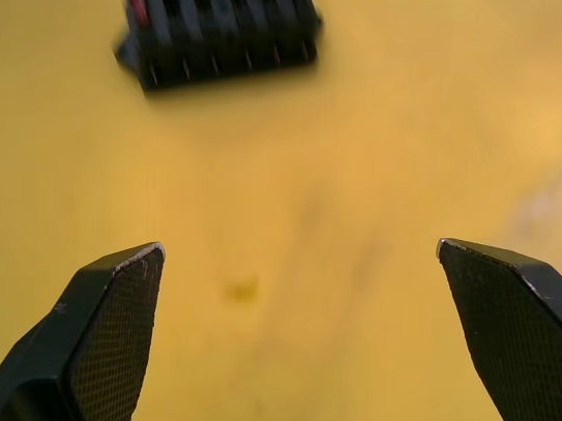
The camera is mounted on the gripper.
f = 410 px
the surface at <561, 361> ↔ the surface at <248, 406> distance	10.0 centimetres
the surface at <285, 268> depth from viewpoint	17.3 centimetres
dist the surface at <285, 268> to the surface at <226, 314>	3.2 centimetres
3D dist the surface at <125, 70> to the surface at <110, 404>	17.8 centimetres
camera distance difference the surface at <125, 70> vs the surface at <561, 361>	13.9 centimetres
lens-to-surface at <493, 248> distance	9.1 centimetres
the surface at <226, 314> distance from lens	15.8 centimetres
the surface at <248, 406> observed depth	13.5 centimetres
